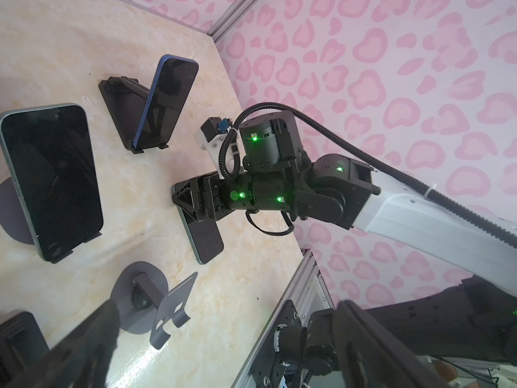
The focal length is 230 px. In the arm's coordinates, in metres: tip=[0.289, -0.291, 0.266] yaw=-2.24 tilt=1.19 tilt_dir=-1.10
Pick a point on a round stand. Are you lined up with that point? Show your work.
Round stand: pixel (7, 206)
Where the gripper would land, going straight down: (48, 325)
Gap right in the image ≈ -0.073 m
Gap up in the image ≈ 0.104 m
Image right, in the arm's axes = (cos(yaw), sin(yaw)) = (cos(-2.24), sin(-2.24)) = (-0.620, -0.784)
Image up, in the arm's axes = (-sin(yaw), cos(yaw)) = (0.784, -0.620)
Move = gap right × image right + gap up × image up = -0.073 × (-0.620, -0.784) + 0.104 × (0.784, -0.620) = (0.127, -0.007) m
New position = tip + move = (0.289, -0.291) + (0.127, -0.007) = (0.416, -0.298) m
Length of the move = √(0.127² + (-0.007)²) = 0.127 m
Lined up (within 0.02 m)? 0.127 ≥ 0.02, so no
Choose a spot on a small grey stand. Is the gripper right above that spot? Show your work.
Small grey stand: pixel (147, 305)
Where the gripper would land, going straight down: (48, 325)
Gap right in the image ≈ 0.108 m
Gap up in the image ≈ 0.023 m
Image right, in the arm's axes = (cos(yaw), sin(yaw)) = (cos(-2.24), sin(-2.24)) = (-0.620, -0.784)
Image up, in the arm's axes = (-sin(yaw), cos(yaw)) = (0.784, -0.620)
Move = gap right × image right + gap up × image up = 0.108 × (-0.620, -0.784) + 0.023 × (0.784, -0.620) = (-0.049, -0.099) m
New position = tip + move = (0.289, -0.291) + (-0.049, -0.099) = (0.240, -0.390) m
Length of the move = √((-0.049)² + (-0.099)²) = 0.110 m
Lined up (within 0.02 m)? 0.110 ≥ 0.02, so no
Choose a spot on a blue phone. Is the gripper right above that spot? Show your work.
Blue phone: pixel (177, 71)
Where the gripper would land, going straight down: (48, 325)
Gap right in the image ≈ 0.023 m
Gap up in the image ≈ 0.278 m
Image right, in the arm's axes = (cos(yaw), sin(yaw)) = (cos(-2.24), sin(-2.24)) = (-0.620, -0.784)
Image up, in the arm's axes = (-sin(yaw), cos(yaw)) = (0.784, -0.620)
Move = gap right × image right + gap up × image up = 0.023 × (-0.620, -0.784) + 0.278 × (0.784, -0.620) = (0.204, -0.190) m
New position = tip + move = (0.289, -0.291) + (0.204, -0.190) = (0.493, -0.481) m
Length of the move = √(0.204² + (-0.190)²) = 0.279 m
Lined up (within 0.02 m)? 0.279 ≥ 0.02, so no
